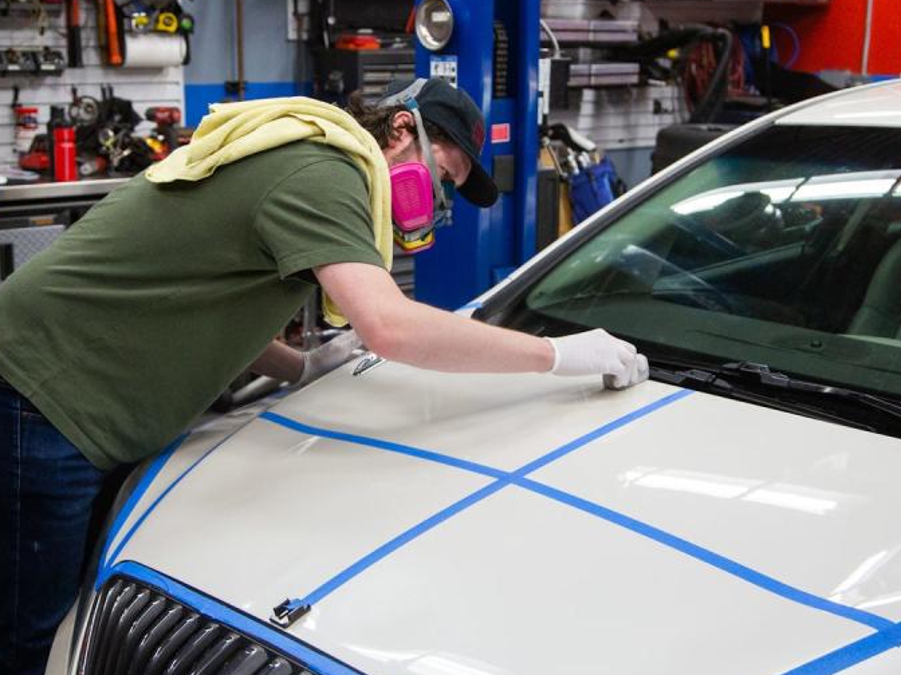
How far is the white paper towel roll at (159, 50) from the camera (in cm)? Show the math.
Edges: (124, 49), (188, 49)
True size ≈ 30.6 cm
Size in pixels = 188 − 124 = 64 px
Focal length ≈ 1230 px
Distance from the camera = focal length × true size ÷ size in pixels = 1230 × 30.6 ÷ 64 = 588.1 cm
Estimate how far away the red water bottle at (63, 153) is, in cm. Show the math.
Edges: (63, 125), (66, 181)
True size ≈ 23.9 cm
Size in pixels = √((66 − 63)² + (181 − 125)²) = 56 px
Distance from the camera = focal length × true size ÷ size in pixels = 1230 × 23.9 ÷ 56 = 524.9 cm
